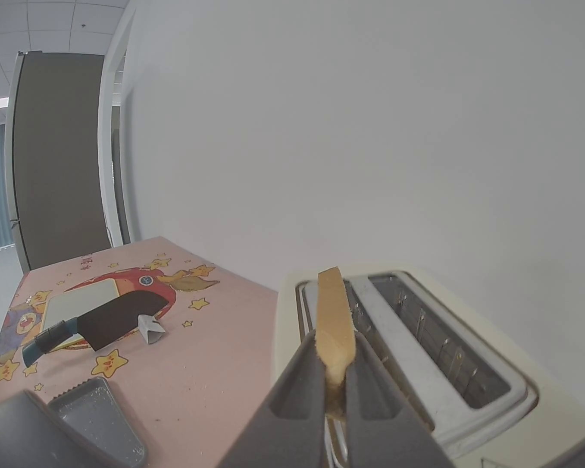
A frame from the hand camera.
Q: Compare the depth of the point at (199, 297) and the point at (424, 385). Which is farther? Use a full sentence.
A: Of the two, the point at (199, 297) and the point at (424, 385), the farther is the point at (199, 297).
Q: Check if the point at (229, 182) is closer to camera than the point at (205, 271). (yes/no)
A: yes
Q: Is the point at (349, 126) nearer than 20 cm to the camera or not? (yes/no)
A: no
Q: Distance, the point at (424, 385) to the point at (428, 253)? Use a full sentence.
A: The straight-line distance between the point at (424, 385) and the point at (428, 253) is 21.9 cm.
